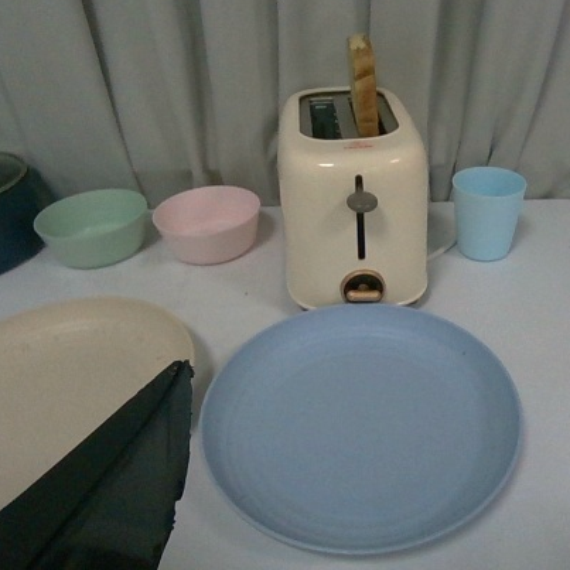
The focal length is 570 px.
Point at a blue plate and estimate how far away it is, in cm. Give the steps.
Pixel: (361, 427)
Opposite edges: (201, 429), (521, 429)
Size in the image = 521 - 201 = 320 px
Real size ~ 22.0 cm
Distance = focal length * real size / size in the image = 570 * 22.0 / 320 = 39.2 cm
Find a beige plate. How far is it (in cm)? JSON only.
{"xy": [23, 400], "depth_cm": 44.1}
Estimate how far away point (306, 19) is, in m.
0.587
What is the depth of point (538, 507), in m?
0.357
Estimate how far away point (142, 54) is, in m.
0.611
